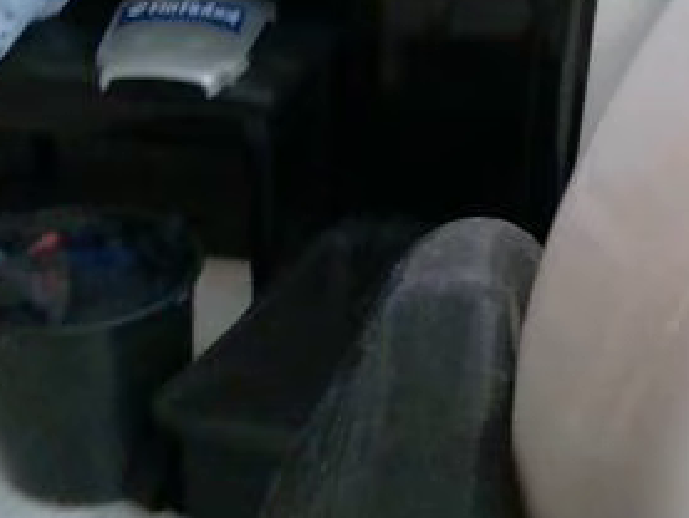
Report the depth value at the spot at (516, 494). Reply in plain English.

The distance from the camera to the spot at (516, 494) is 6.0cm.

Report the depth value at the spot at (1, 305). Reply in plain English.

The distance from the camera to the spot at (1, 305) is 105.7cm.

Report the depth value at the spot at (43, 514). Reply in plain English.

The distance from the camera to the spot at (43, 514) is 114.0cm.

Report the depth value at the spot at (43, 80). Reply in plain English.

The distance from the camera to the spot at (43, 80) is 112.7cm.

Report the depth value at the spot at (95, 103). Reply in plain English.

The distance from the camera to the spot at (95, 103) is 110.2cm.

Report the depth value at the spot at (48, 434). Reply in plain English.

The distance from the camera to the spot at (48, 434) is 109.7cm.

